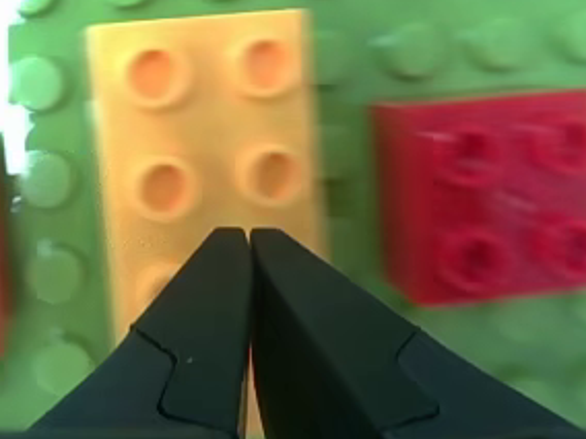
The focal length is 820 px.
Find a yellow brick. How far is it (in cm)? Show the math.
Pixel: (203, 97)
Endpoints: (101, 181), (317, 161)
Size in the image = √((317 - 101)² + (181 - 161)²) = 217 px
Physical size ≈ 3.2 cm
Distance = focal length · physical size / size in the image = 820 · 3.2 / 217 = 12.1 cm
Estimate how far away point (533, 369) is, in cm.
14.8
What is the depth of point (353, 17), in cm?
14.0
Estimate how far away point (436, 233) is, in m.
0.125
